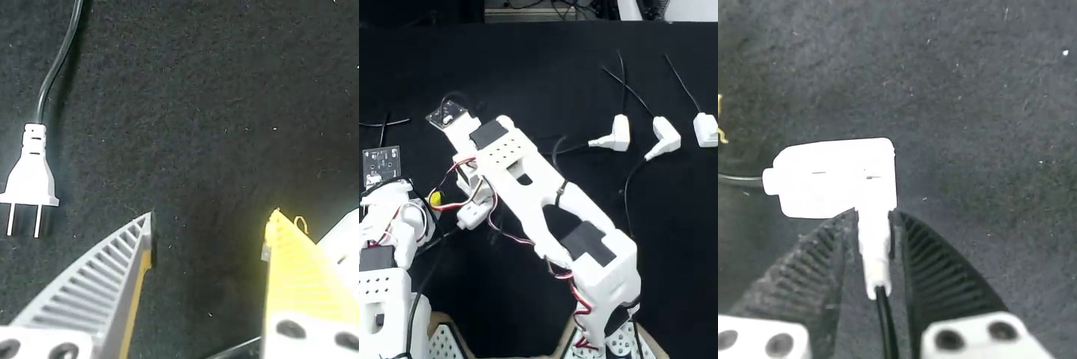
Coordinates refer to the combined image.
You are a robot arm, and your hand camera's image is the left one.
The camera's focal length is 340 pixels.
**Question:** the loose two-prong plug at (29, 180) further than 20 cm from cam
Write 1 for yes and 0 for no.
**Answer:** 0

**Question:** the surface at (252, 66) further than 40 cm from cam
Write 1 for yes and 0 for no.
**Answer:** 0

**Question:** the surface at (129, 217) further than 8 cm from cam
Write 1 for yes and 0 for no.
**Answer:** 1

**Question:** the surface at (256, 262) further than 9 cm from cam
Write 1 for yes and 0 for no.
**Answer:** 1

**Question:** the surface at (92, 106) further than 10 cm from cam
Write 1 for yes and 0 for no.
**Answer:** 1

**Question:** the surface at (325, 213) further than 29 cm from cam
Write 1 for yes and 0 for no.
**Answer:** 0

